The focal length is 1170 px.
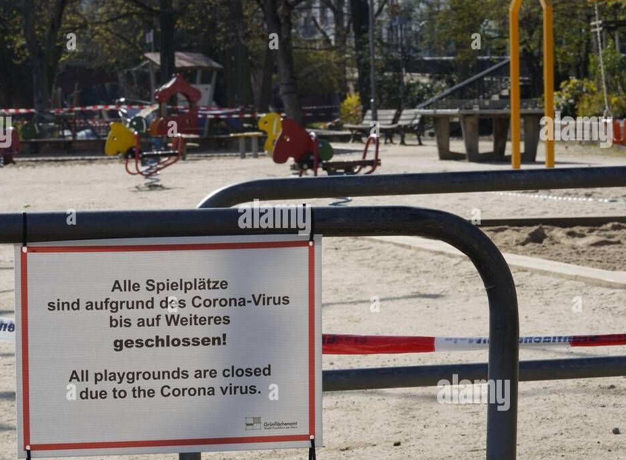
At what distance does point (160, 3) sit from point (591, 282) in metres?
34.9

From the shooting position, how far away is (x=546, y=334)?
6628mm

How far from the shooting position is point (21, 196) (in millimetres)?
17098

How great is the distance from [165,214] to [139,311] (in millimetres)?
244

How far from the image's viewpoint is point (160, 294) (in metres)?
2.69

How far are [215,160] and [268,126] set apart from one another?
551 cm

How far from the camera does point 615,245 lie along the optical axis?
993 cm

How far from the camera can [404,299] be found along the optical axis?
814cm

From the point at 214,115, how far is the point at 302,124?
125 inches

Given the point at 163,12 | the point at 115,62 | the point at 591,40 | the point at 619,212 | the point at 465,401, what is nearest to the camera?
the point at 465,401

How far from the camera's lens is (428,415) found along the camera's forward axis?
17.2ft

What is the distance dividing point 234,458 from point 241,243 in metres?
2.09

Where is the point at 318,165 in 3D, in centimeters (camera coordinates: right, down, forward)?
(8, -101, 1853)

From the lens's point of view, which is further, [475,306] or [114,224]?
[475,306]

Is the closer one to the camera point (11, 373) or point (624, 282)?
point (11, 373)

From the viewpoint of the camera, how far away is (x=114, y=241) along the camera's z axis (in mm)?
2651

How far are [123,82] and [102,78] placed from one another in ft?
39.6

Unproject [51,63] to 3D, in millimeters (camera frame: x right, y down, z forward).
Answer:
(-10745, -6838, 48071)

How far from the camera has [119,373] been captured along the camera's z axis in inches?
106

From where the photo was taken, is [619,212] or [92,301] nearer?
[92,301]

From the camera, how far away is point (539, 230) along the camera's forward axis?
1058 centimetres

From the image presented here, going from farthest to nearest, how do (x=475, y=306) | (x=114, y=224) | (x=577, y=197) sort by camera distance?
1. (x=577, y=197)
2. (x=475, y=306)
3. (x=114, y=224)

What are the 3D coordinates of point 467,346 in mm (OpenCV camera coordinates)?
(599, 450, 4558)
